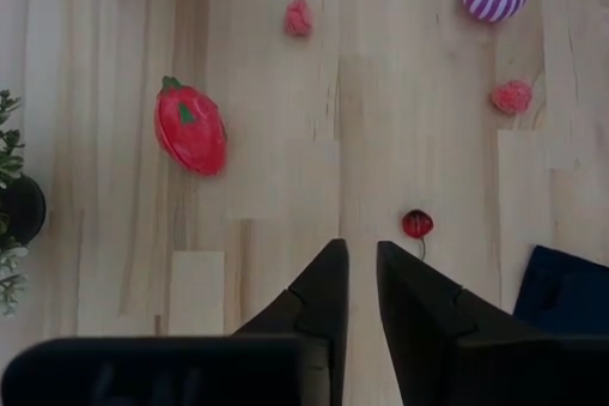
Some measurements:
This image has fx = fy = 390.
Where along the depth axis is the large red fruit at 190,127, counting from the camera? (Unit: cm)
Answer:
27.4 centimeters
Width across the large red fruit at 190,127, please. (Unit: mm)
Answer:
47 millimeters
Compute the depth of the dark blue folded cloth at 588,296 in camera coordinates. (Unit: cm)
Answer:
31.8 centimeters
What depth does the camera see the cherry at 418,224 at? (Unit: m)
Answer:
0.309 meters
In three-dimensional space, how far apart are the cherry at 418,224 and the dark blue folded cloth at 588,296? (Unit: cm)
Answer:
15.6 centimeters
